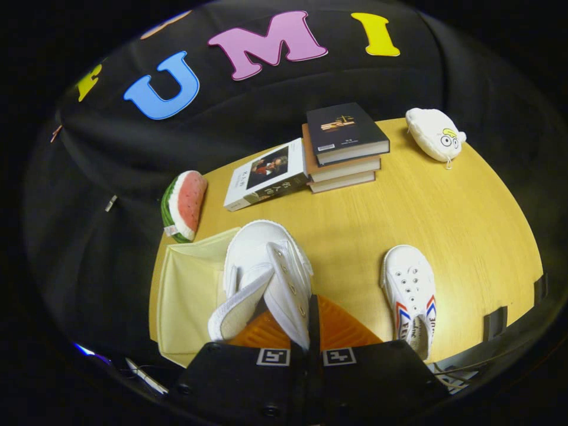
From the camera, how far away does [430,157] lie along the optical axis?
0.393 meters

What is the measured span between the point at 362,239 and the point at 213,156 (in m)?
0.748

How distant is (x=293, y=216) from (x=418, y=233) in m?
0.286

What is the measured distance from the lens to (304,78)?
54.5cm

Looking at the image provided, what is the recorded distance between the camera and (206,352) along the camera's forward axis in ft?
0.188

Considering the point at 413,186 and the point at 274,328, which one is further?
the point at 413,186

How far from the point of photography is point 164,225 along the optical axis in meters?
0.584

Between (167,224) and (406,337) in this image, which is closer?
(406,337)

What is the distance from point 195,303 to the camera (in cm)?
34.1

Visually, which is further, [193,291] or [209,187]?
[209,187]

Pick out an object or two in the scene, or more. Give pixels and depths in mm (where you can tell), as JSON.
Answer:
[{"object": "white shoe", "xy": [269, 271]}, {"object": "open cream storage box", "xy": [186, 296], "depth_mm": 333}, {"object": "desk", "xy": [456, 225], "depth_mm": 278}]

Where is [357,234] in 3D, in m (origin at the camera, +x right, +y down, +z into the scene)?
(0.149, 0.049, 0.375)

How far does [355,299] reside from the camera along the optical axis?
0.302 meters

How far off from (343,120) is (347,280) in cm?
43.9

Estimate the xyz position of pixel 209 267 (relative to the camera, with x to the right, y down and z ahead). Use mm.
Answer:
(-179, 143, 416)

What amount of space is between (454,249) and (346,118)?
1.467 feet

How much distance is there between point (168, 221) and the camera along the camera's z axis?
0.561m

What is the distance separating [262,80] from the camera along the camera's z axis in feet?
1.790
